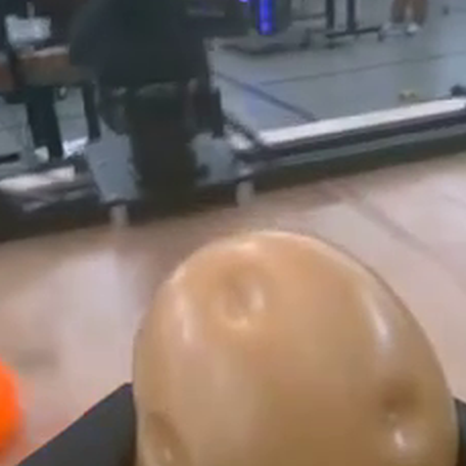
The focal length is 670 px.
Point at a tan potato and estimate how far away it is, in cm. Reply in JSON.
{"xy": [299, 442], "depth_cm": 7.4}
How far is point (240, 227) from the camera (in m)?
0.527
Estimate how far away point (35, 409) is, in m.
0.339
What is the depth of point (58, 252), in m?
0.520
